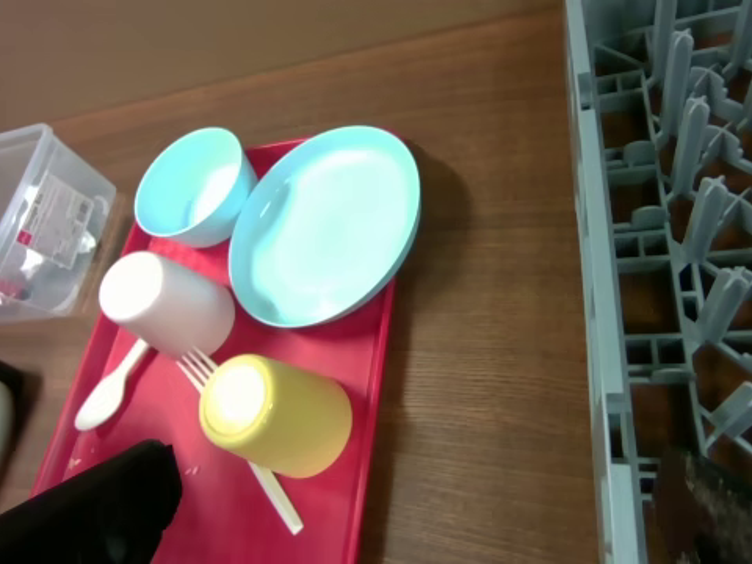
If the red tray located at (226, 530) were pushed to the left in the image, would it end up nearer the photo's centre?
No.
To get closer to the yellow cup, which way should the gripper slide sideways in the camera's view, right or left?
Left.
